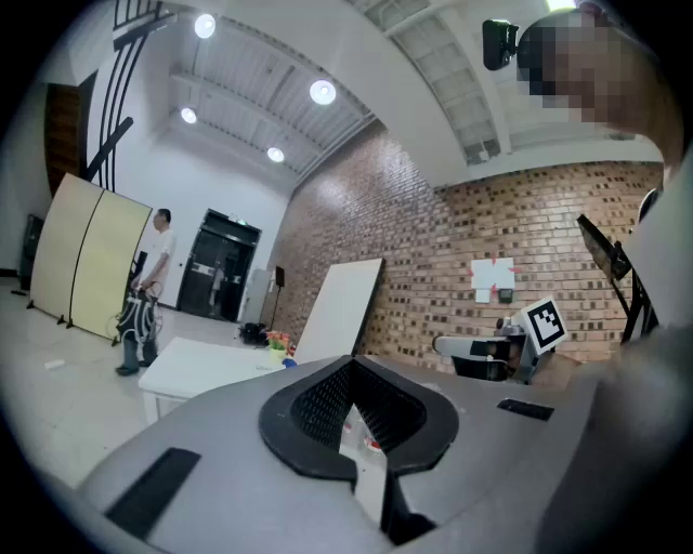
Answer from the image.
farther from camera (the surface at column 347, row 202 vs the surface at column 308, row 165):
surface at column 308, row 165
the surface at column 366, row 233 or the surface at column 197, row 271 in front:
surface at column 366, row 233
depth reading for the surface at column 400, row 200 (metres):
1.8
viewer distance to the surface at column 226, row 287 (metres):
4.5
